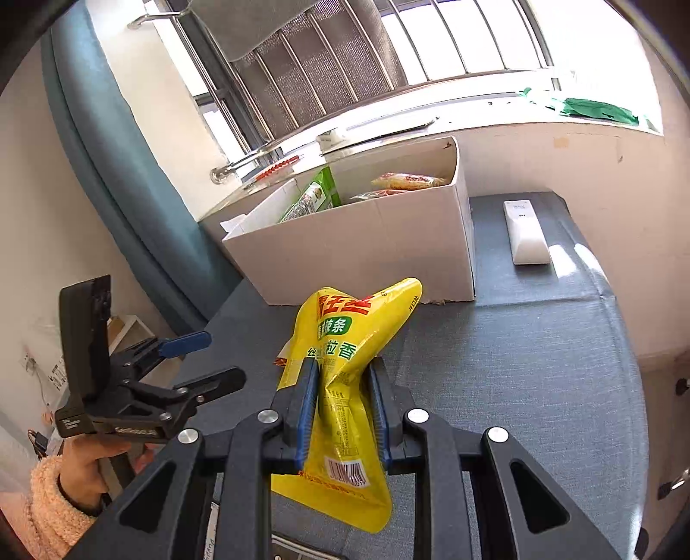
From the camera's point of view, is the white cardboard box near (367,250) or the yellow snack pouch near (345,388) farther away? Of the yellow snack pouch near (345,388) and the white cardboard box near (367,250), the more distant from the viewpoint is the white cardboard box.
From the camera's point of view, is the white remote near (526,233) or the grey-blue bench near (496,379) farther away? Of the grey-blue bench near (496,379) and the white remote near (526,233), the more distant from the viewpoint is the white remote.
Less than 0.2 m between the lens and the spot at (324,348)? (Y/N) Y
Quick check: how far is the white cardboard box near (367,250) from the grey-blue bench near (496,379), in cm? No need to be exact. The estimated distance from the grey-blue bench near (496,379) to the white cardboard box near (367,250) is 16 cm.
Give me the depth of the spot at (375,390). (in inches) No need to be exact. Seen from the camera, the spot at (375,390) lies at a depth of 4 in.
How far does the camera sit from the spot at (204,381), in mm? Relative to the camera, the spot at (204,381) sits at a depth of 157 mm.
